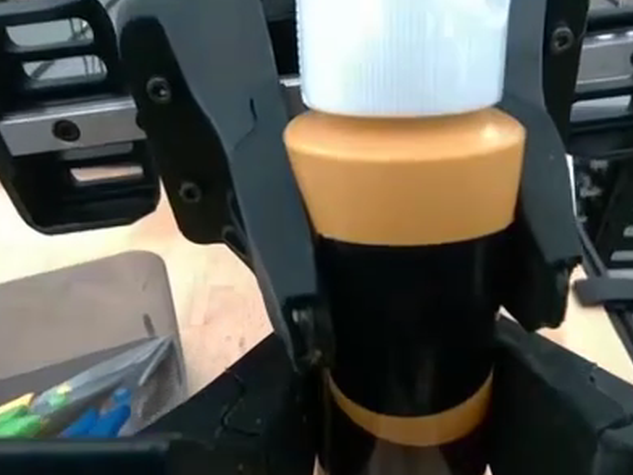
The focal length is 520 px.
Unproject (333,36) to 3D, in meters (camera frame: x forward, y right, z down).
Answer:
(0.063, 0.002, -0.024)

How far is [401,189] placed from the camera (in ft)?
0.208

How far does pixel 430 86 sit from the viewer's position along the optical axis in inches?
2.40

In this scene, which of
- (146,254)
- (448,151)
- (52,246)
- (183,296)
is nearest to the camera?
(448,151)

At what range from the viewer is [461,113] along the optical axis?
0.065 meters

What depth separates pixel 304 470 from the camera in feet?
0.265

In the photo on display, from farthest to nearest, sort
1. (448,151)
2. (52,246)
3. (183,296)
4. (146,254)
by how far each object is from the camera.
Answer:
(52,246) → (183,296) → (146,254) → (448,151)

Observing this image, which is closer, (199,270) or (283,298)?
(283,298)

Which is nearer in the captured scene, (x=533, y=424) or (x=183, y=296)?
(x=533, y=424)

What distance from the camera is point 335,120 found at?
68mm

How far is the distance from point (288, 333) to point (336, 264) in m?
0.012

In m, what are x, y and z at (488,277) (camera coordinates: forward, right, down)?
(0.072, 0.024, 0.005)

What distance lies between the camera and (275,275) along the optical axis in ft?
0.240

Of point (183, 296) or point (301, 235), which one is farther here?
point (183, 296)

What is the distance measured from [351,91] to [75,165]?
0.417 ft

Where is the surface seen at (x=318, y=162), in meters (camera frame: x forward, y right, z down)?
(0.067, 0.000, -0.010)

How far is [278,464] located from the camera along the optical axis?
6.6 cm

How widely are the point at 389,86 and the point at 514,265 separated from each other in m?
0.033

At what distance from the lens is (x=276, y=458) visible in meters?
0.065

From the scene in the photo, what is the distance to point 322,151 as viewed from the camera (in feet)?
0.217

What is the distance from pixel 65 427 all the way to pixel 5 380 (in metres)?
0.116

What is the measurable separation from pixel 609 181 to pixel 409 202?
0.634 meters
